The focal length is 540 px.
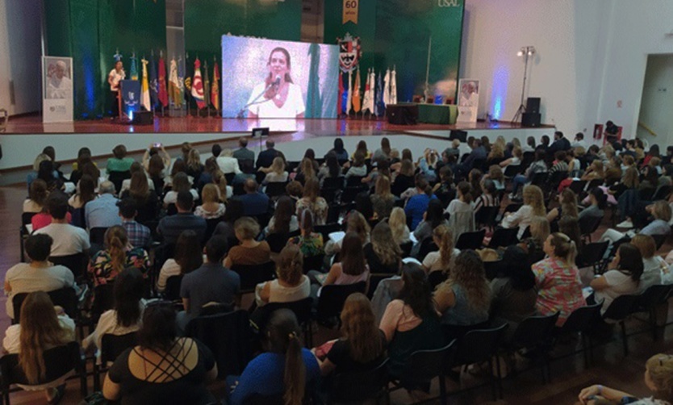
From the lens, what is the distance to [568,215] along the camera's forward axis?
5664 mm

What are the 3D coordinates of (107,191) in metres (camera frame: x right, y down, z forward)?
(-2.41, -0.11, 5.67)

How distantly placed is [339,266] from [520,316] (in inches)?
51.9

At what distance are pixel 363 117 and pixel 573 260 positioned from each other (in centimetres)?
1541

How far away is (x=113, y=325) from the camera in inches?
120

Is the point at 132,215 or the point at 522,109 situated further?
the point at 522,109

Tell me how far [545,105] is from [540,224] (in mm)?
14533

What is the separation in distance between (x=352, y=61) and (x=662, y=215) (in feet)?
48.0

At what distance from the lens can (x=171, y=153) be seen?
11.8 m

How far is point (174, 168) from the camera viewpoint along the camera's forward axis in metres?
6.88

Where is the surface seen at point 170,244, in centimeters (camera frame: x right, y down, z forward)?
(-145, 36, 471)

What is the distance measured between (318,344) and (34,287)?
2136 millimetres

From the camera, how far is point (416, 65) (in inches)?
784

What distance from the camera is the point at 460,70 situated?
2089 cm

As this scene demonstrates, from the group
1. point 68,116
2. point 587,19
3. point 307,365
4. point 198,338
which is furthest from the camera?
point 587,19

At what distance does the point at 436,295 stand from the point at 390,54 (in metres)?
17.4

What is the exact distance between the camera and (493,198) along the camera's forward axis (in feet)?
22.0

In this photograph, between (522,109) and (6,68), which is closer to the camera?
(6,68)

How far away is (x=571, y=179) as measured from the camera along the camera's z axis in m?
8.32

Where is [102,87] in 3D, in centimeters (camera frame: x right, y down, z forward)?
(-621, -306, 1430)

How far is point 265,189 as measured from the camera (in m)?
7.48

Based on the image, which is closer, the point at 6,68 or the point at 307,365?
the point at 307,365

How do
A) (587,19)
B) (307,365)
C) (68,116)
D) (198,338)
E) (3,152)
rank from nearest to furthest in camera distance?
1. (307,365)
2. (198,338)
3. (3,152)
4. (68,116)
5. (587,19)
